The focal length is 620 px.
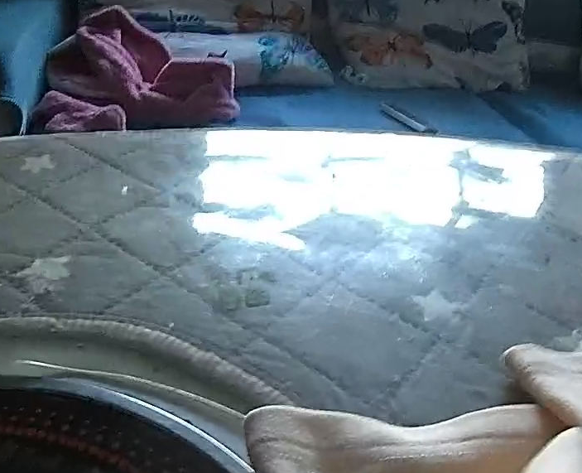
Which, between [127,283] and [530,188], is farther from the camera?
[530,188]

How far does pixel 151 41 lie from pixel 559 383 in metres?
1.285

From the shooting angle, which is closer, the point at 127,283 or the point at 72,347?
the point at 72,347

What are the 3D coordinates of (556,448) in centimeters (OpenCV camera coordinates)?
(8.5, 6.4, 17.2)

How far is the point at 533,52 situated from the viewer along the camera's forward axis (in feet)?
5.928

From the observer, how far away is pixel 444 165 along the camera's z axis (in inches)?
15.87

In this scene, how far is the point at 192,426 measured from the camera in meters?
0.206

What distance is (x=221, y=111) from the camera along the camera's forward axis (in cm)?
122.9

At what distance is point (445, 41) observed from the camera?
1636 mm

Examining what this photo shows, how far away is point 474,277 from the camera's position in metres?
0.296

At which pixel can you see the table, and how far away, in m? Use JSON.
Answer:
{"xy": [363, 223], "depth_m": 0.326}

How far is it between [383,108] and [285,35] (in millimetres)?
345

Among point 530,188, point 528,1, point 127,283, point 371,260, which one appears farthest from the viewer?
point 528,1

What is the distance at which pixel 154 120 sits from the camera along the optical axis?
116.9cm

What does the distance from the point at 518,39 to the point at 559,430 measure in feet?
5.715

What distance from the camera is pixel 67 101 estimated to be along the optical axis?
109.9 centimetres

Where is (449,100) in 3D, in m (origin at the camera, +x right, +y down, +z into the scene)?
(0.407, -0.363, 1.542)

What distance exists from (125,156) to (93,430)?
212 mm
